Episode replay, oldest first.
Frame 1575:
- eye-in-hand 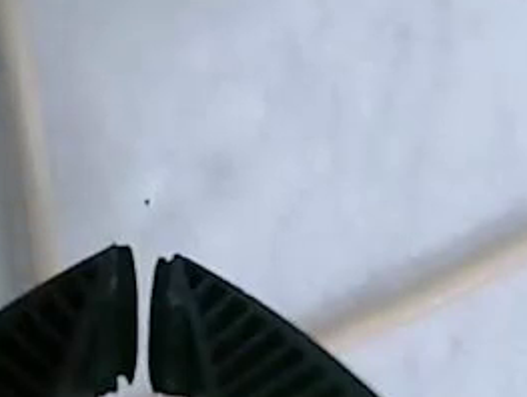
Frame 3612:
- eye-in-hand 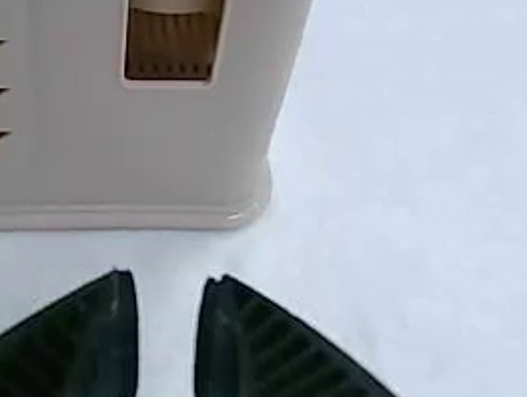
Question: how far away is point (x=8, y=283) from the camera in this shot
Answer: Roughly 0.241 metres from the viewpoint.

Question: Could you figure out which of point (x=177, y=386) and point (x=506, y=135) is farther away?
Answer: Point (x=506, y=135) is further.

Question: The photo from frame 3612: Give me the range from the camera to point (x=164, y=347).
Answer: Around 0.238 metres.

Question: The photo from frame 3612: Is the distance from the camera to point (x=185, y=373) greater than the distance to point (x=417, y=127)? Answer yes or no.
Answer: no

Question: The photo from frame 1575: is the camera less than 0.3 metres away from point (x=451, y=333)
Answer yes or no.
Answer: yes

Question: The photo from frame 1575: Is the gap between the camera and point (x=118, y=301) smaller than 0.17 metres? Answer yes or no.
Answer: yes

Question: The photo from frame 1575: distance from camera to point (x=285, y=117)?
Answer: About 0.155 metres.

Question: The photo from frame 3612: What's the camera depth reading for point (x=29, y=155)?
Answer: Roughly 0.226 metres from the viewpoint.

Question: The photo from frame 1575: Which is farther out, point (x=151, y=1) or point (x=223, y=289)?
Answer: Point (x=151, y=1) is further.

